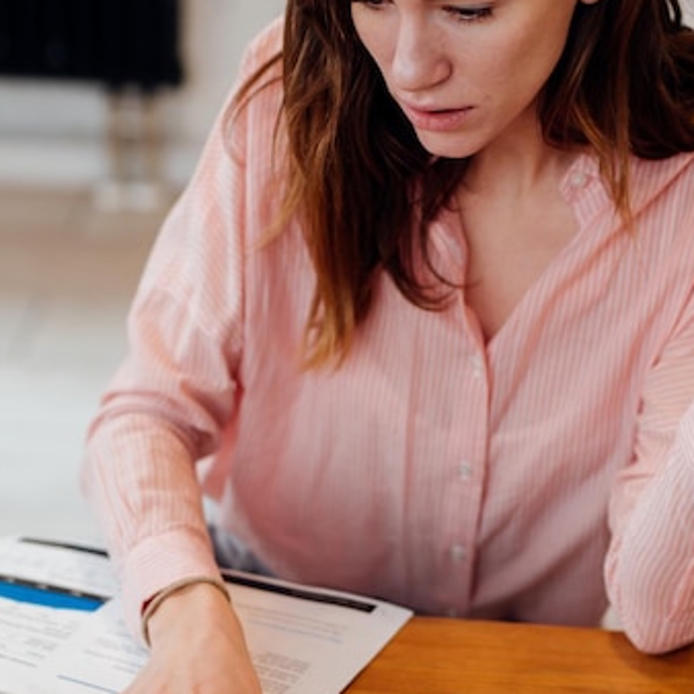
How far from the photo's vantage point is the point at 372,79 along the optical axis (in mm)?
1333

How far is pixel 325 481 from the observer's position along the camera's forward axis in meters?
1.50

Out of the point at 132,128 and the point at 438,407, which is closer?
the point at 438,407

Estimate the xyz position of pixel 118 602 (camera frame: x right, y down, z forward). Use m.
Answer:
(-0.16, 0.18, 1.24)

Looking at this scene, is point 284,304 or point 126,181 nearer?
point 284,304

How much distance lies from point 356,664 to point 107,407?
0.33m

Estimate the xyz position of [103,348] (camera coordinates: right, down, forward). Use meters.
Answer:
(-0.44, 0.00, 3.23)

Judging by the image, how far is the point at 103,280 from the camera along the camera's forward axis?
11.4 ft

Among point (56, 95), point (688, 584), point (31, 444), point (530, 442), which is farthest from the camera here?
point (56, 95)

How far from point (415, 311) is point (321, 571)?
0.27m

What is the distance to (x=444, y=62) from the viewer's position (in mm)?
1197

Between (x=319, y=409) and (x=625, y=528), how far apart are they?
0.91ft

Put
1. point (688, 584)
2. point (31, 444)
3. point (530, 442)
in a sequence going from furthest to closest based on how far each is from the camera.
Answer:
point (31, 444)
point (530, 442)
point (688, 584)

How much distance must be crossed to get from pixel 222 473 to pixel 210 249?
0.25 metres

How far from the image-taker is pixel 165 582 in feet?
3.88

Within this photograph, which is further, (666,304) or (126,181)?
(126,181)

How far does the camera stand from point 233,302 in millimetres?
1399

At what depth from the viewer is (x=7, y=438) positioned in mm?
2939

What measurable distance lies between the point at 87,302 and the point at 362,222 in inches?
81.8

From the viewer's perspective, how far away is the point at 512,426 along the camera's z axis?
1.45 metres

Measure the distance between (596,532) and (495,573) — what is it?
10 cm

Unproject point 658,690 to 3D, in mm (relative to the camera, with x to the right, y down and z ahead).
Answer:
(200, 222, 1173)

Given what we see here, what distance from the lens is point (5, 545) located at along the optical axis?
1310 millimetres
